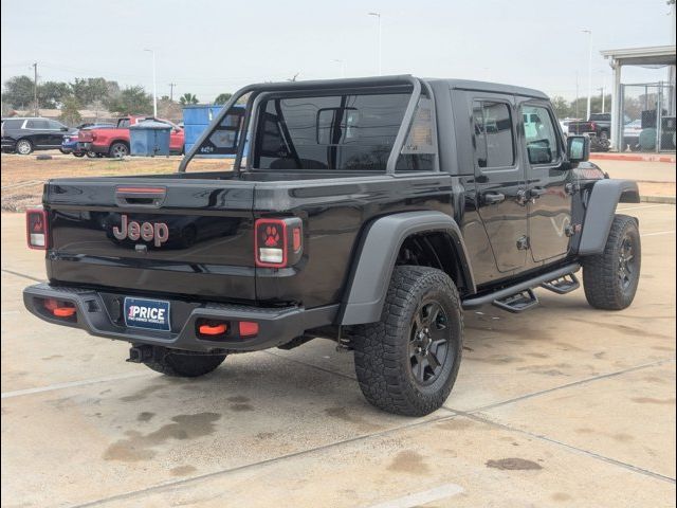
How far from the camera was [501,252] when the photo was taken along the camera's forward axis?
5473 millimetres

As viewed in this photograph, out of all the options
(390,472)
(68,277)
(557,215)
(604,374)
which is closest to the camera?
(390,472)

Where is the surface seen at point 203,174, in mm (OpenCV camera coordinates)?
(-916, -542, 5699)

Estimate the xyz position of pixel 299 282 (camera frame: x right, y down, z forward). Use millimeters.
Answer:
(-177, 129, 3857)

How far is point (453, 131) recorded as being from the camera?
5105 mm

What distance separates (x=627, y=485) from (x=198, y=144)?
353cm

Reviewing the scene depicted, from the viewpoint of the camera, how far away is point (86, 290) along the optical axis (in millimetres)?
4406

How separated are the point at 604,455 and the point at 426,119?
7.22 ft

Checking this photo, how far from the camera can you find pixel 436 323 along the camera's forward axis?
4727mm

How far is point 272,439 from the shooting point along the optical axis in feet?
13.8

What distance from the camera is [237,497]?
3535mm

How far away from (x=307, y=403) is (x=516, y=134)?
244cm

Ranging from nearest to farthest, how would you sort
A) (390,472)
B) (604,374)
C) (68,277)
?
(390,472) < (68,277) < (604,374)

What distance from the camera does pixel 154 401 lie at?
4.84 meters

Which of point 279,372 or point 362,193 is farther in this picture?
point 279,372

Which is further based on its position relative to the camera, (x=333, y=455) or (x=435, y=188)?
(x=435, y=188)

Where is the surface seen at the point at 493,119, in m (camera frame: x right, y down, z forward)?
(1.03, -0.90, 5.59)

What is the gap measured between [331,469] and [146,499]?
83 cm

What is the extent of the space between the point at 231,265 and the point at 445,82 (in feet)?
6.75

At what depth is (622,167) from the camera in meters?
24.3

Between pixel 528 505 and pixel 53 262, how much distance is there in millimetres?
2730

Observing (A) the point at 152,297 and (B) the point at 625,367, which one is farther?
(B) the point at 625,367

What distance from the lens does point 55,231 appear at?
449cm
